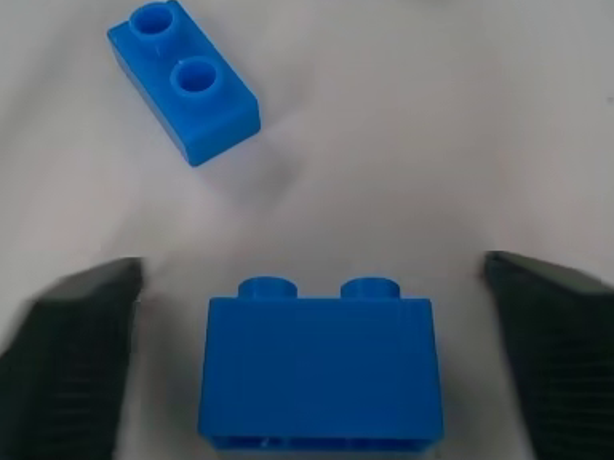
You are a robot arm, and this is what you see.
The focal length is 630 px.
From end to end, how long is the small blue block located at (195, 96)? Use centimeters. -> around 3.3 cm
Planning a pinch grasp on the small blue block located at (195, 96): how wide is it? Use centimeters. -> around 1.7 cm
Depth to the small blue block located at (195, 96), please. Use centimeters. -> around 11.4 cm
